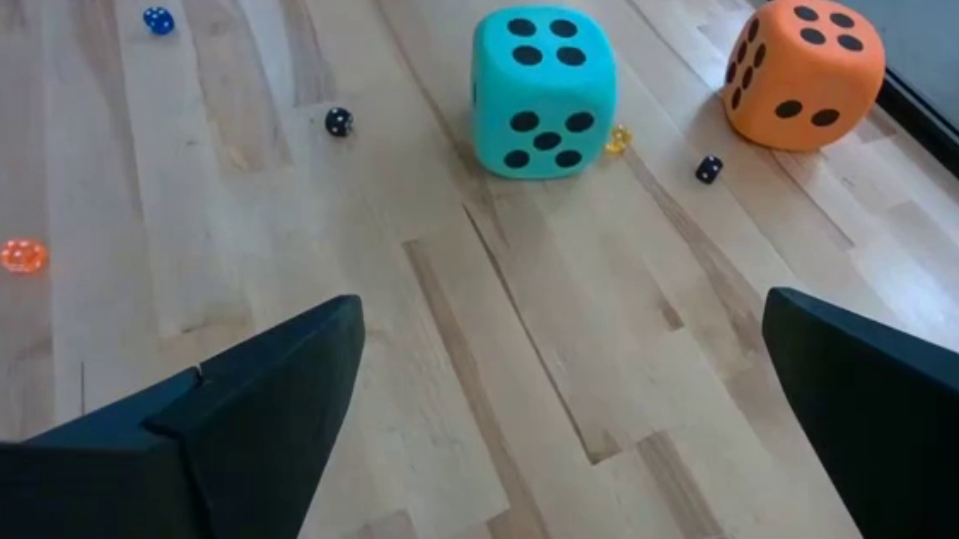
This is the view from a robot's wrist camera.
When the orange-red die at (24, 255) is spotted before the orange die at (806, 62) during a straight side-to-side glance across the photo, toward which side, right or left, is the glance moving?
right
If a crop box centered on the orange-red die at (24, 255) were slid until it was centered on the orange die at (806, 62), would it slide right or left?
right
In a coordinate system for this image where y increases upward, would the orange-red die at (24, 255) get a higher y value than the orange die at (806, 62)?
no
